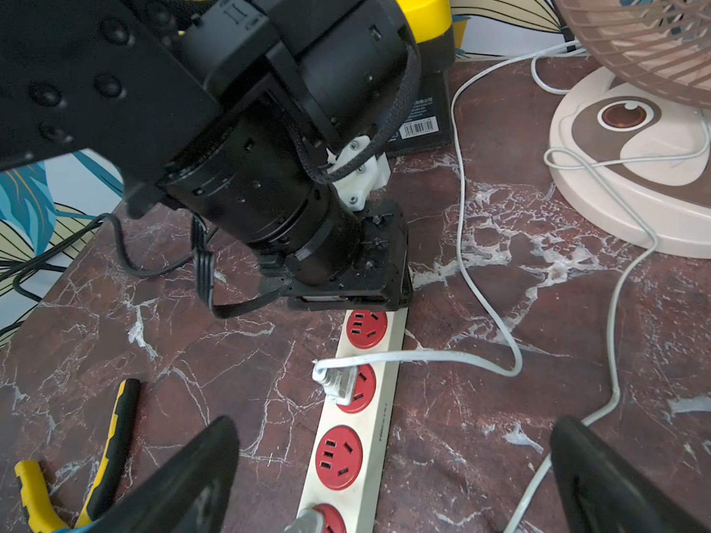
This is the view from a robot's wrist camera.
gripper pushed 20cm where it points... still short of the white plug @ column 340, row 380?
no

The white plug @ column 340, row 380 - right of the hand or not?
no

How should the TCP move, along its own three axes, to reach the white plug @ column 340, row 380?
4.1cm to the left; 10.4cm down; 11.3cm forward

